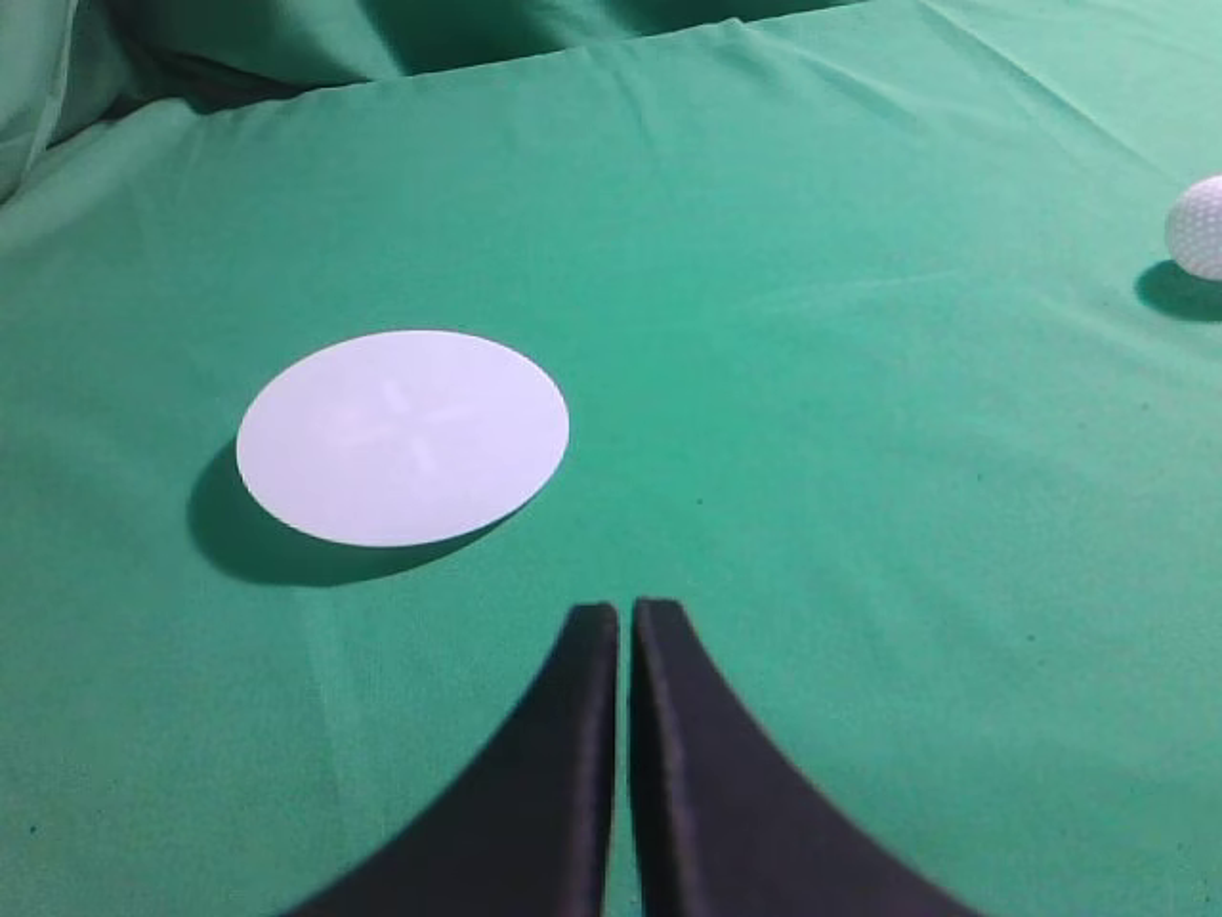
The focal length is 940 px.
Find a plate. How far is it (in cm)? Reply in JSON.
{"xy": [403, 436], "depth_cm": 34.1}
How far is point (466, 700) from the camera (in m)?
0.261
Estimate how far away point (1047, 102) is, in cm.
51.3
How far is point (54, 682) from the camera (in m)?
0.278
